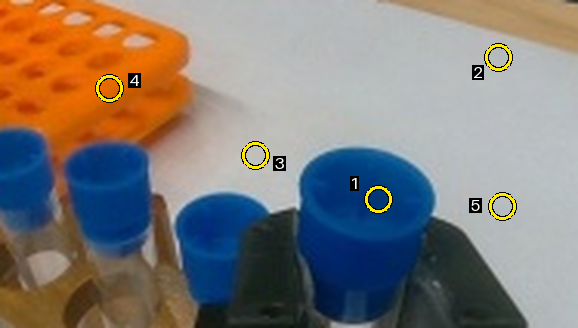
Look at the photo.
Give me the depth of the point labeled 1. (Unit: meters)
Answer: In camera coordinates, the point labeled 1 has a depth of 0.075 m.
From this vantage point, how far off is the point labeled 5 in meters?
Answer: The depth of the point labeled 5 is 0.294 m.
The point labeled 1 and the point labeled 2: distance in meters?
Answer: Measured in 3D, the distance from the point labeled 1 to the point labeled 2 is 0.336 m.
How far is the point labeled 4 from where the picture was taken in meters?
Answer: In camera coordinates, the point labeled 4 has a depth of 0.299 m.
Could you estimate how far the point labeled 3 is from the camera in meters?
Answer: Judging by eye, the point labeled 3 is 0.332 m from the camera.
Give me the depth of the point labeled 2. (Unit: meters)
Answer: From the viewpoint of this photo, the point labeled 2 is 0.387 m away.
